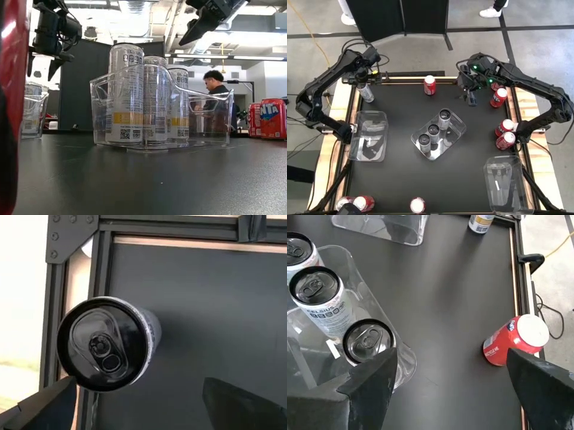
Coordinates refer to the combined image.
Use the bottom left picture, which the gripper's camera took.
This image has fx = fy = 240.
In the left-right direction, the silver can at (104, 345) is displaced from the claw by 1.8 cm left.
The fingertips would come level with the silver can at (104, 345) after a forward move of 3.0 cm.
